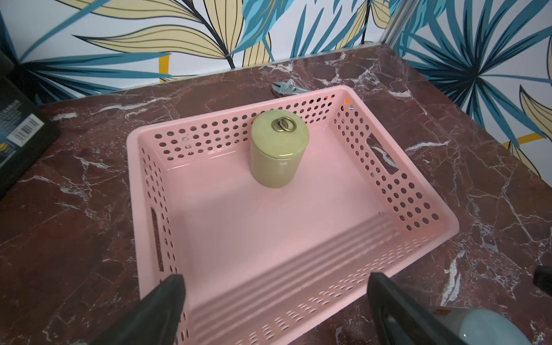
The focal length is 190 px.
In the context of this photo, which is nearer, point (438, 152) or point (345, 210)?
point (345, 210)

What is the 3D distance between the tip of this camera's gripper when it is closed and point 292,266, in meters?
0.183

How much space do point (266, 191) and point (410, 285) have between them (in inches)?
9.54

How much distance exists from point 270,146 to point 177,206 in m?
0.159

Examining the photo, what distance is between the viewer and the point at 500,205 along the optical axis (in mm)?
362

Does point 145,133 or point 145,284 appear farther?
point 145,133

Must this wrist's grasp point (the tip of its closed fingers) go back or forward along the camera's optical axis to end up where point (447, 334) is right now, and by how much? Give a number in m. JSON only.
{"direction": "back", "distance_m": 0.036}

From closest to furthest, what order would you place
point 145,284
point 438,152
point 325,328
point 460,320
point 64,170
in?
point 145,284 → point 460,320 → point 325,328 → point 64,170 → point 438,152

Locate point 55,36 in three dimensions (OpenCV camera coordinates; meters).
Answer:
(-0.348, -0.200, 0.304)

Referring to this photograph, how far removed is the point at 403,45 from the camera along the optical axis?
0.626 metres

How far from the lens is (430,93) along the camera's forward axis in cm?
51.0

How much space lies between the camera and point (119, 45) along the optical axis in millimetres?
349

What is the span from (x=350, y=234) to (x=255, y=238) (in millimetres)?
144

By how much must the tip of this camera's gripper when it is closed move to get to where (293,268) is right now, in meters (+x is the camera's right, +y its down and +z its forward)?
(0.025, 0.073, 0.166)

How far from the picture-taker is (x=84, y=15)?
303mm

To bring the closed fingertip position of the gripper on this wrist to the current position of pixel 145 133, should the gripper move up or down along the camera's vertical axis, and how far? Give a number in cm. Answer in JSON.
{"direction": "up", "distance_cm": 9.5}

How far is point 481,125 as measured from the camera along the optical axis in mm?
518

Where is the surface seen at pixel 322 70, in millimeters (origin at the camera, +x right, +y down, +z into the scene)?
(121, -241, 494)

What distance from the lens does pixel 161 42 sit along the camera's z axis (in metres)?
0.376

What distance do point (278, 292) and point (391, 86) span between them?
524mm

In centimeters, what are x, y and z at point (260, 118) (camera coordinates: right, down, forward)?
(-2.1, -6.8, 26.2)

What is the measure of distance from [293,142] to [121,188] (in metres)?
0.260

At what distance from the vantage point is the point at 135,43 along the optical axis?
0.356 m

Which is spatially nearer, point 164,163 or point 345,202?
point 164,163

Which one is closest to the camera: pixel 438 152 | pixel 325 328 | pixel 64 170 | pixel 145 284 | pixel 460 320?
pixel 145 284

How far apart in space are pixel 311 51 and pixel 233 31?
0.792ft

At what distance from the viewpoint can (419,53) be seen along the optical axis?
1.943 ft
